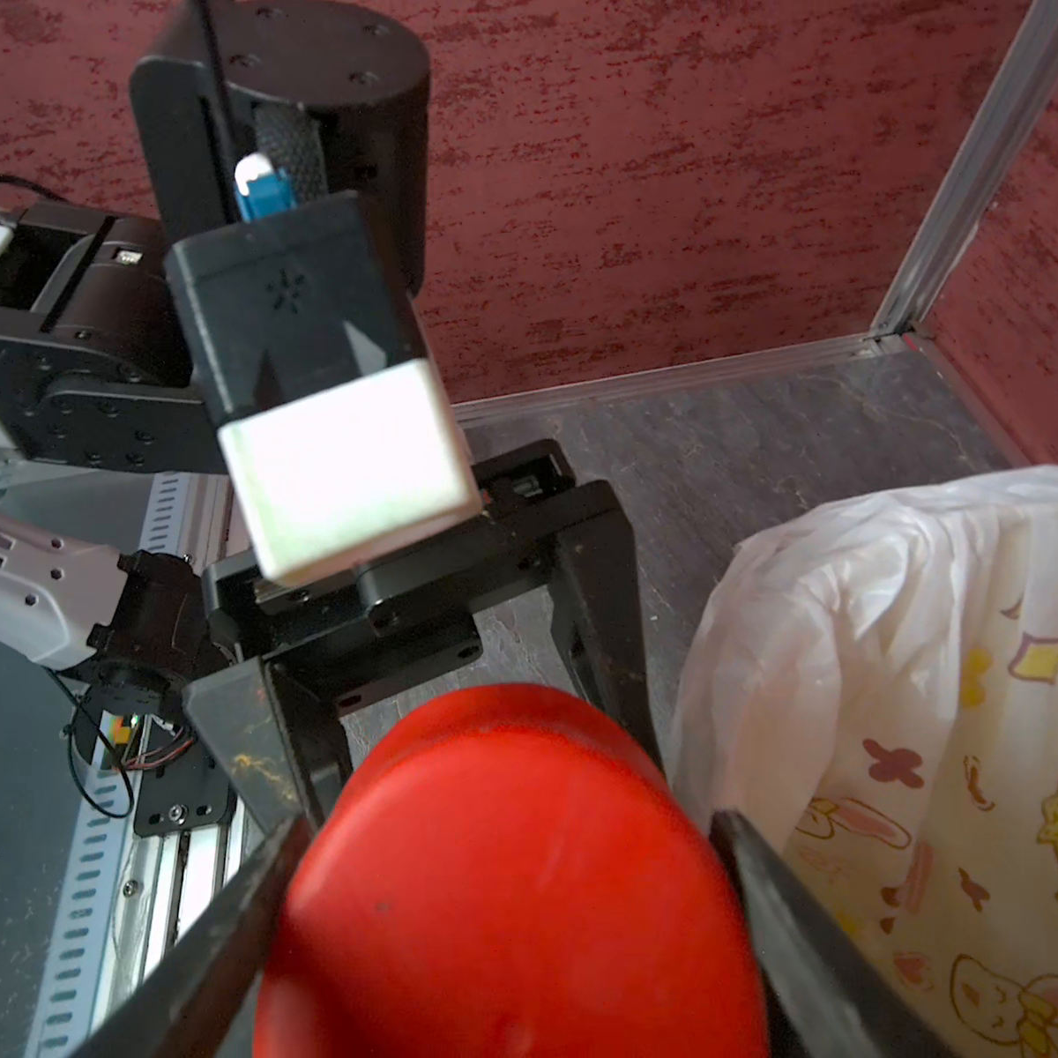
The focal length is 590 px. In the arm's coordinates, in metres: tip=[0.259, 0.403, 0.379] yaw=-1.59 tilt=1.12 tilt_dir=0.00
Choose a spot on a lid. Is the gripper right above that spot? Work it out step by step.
Lid: pixel (517, 896)
Spot straight below the gripper: (504, 856)
Gap right in the picture ≈ 0.002 m
Gap up in the picture ≈ -0.008 m
Picture right, in the arm's axes = (cos(yaw), sin(yaw)) = (cos(-1.59), sin(-1.59)) = (-0.019, -1.000)
Picture up, in the arm's axes = (-sin(yaw), cos(yaw)) = (1.000, -0.019)
Move = gap right × picture right + gap up × picture up = 0.002 × (-0.019, -1.000) + (-0.008) × (1.000, -0.019) = (-0.008, -0.002) m
New position = tip + move = (0.259, 0.403) + (-0.008, -0.002) = (0.251, 0.401) m
Length of the move = √((-0.008)² + (-0.002)²) = 0.008 m
Lined up (within 0.02 m)? 0.008 < 0.02, so yes
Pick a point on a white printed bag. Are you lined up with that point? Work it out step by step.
White printed bag: pixel (1039, 733)
Spot straight below the gripper: (504, 856)
Gap right in the picture ≈ 0.194 m
Gap up in the picture ≈ 0.060 m
Picture right, in the arm's axes = (cos(yaw), sin(yaw)) = (cos(-1.59), sin(-1.59)) = (-0.019, -1.000)
Picture up, in the arm's axes = (-sin(yaw), cos(yaw)) = (1.000, -0.019)
Move = gap right × picture right + gap up × picture up = 0.194 × (-0.019, -1.000) + 0.060 × (1.000, -0.019) = (0.056, -0.195) m
New position = tip + move = (0.259, 0.403) + (0.056, -0.195) = (0.315, 0.208) m
Length of the move = √(0.056² + (-0.195)²) = 0.203 m
Lined up (within 0.02 m)? 0.203 ≥ 0.02, so no
